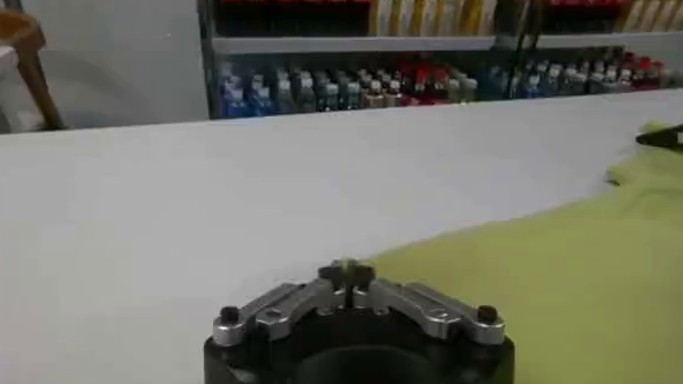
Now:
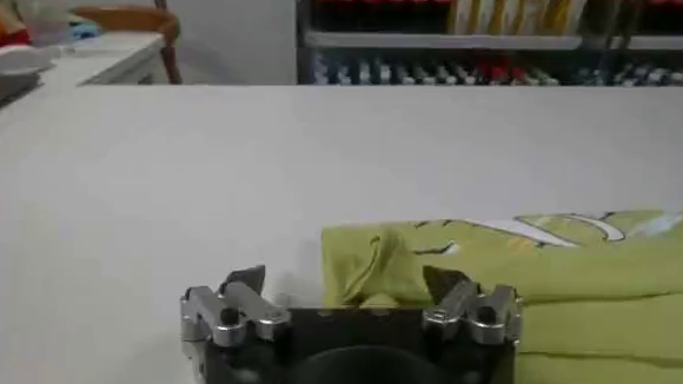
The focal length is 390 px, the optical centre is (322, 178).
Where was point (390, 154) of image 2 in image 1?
[406, 231]
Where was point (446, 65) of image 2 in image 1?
[368, 68]
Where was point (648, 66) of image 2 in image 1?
[547, 62]
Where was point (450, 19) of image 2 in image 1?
[370, 20]
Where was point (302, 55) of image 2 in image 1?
[209, 64]
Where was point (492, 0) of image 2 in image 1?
[412, 0]
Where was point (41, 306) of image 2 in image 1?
out of view
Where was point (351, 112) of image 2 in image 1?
[319, 157]
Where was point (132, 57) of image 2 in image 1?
out of view
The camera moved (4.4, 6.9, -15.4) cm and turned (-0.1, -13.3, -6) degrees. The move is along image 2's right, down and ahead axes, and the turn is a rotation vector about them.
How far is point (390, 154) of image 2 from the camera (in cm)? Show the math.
In image 1: (406, 231)
Lens distortion: small
Without the rotation = (406, 231) rotated by (0.1, 13.3, 6) degrees = (501, 249)
Shift in x = 501 - 390 = 111 px
Pixels from centre = 501 - 322 = 179 px
Depth = (focal length × move right - pixels from centre × move ahead) / shift = (390 × 4.4 - 179 × (-15.4)) / 111 = (1716 - (-2756.6)) / 111 = 4472.6 / 111 = 40.3 cm
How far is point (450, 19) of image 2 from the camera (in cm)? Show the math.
In image 1: (370, 20)
Lens distortion: small
Without the rotation = (370, 20) rotated by (0.1, 13.3, 6) degrees = (484, 20)
Shift in x = 484 - 450 = 34 px
Pixels from centre = 484 - 322 = 162 px
Depth = (focal length × move right - pixels from centre × move ahead) / shift = (390 × 4.4 - 162 × (-15.4)) / 34 = (1716 - (-2494.8)) / 34 = 4210.8 / 34 = 123.8 cm
